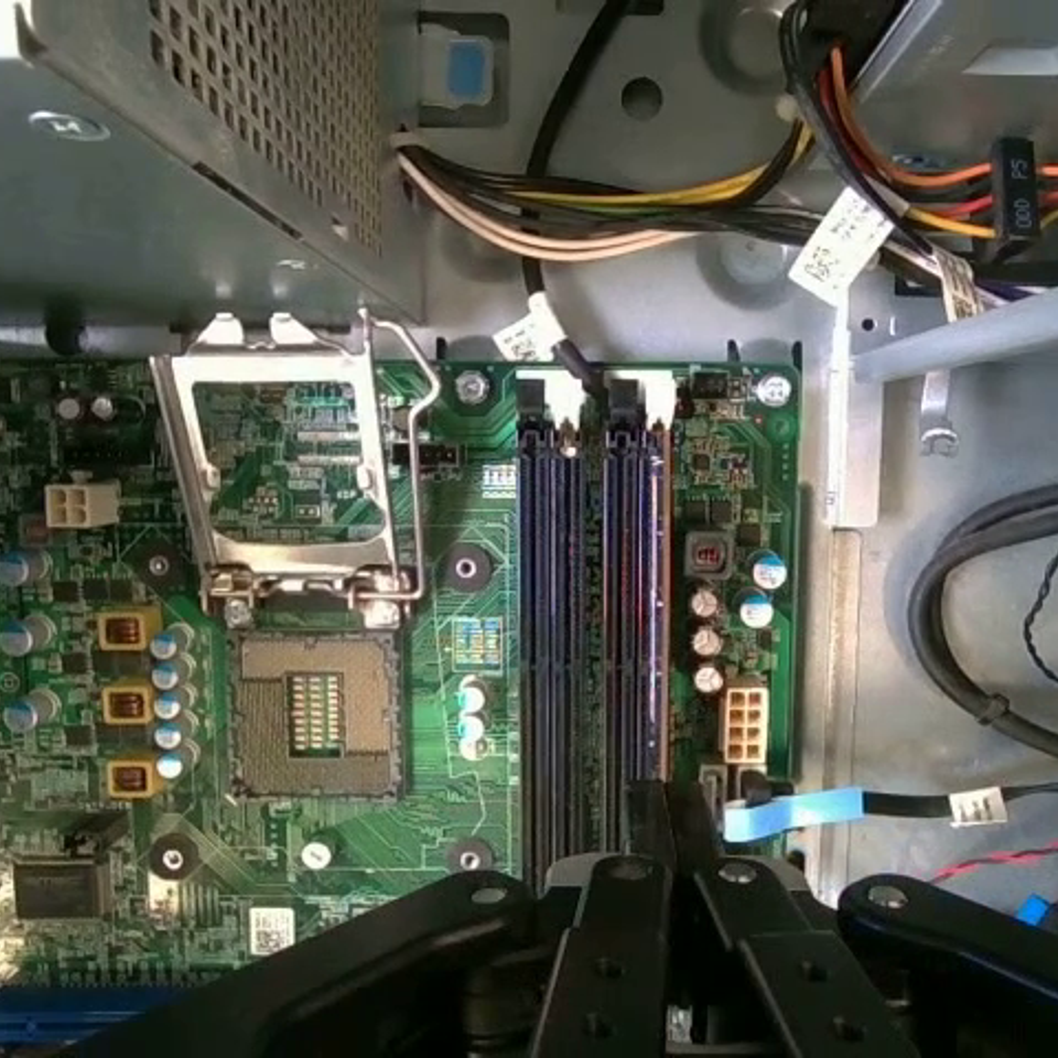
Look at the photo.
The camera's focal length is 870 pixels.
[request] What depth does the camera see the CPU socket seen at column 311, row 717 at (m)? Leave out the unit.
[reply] 0.215
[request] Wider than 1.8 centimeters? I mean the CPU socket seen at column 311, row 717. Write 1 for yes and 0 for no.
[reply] 1
